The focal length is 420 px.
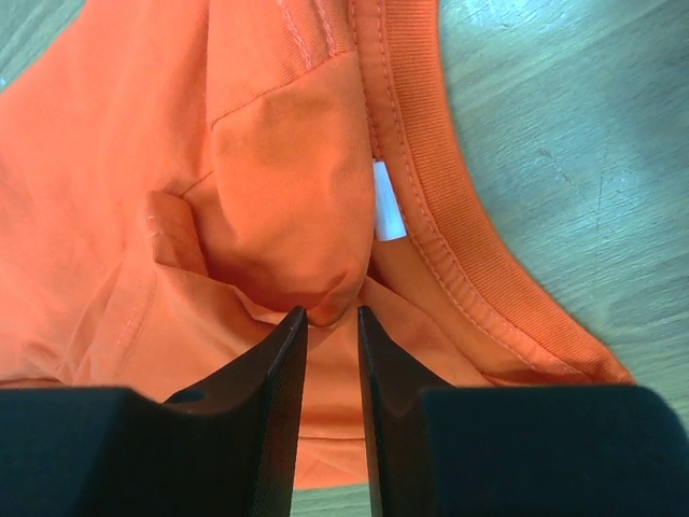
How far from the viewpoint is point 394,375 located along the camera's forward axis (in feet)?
0.284

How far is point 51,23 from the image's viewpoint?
157 mm

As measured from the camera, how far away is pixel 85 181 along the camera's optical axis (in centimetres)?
16.8

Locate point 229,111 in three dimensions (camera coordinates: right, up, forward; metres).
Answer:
(-0.036, 0.046, 0.129)

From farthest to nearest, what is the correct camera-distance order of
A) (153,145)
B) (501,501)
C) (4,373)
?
(4,373) > (153,145) > (501,501)

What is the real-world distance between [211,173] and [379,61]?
0.230 ft

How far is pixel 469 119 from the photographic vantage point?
0.135 metres

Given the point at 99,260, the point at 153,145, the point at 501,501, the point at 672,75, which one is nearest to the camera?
the point at 501,501

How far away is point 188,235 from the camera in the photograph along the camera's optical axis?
0.160 meters

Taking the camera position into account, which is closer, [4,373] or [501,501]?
[501,501]

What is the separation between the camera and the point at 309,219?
144 mm

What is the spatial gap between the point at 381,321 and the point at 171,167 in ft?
0.312

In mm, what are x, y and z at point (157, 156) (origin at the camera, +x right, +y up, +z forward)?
(-69, 38, 152)

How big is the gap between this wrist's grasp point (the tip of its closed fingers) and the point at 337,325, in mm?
15

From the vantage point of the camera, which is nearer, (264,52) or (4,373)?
(264,52)

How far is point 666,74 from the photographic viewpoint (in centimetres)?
11.8

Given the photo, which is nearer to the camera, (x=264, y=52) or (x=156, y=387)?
(x=264, y=52)

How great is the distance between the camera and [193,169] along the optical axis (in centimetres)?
15.3

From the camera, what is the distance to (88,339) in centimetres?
19.7

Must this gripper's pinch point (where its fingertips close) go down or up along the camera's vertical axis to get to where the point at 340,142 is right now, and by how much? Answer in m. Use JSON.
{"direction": "up", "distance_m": 0.055}

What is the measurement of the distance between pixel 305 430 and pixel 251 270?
0.080m

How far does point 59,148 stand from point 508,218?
0.570ft

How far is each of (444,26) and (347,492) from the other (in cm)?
21.7

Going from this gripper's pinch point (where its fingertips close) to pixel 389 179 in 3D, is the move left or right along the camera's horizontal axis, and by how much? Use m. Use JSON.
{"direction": "right", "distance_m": 0.020}

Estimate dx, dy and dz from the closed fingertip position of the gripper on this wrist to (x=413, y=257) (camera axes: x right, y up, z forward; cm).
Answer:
(3.0, 2.1, 0.5)

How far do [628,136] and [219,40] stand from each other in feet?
0.412

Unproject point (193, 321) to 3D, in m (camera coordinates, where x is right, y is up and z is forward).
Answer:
(-0.057, -0.022, 0.156)
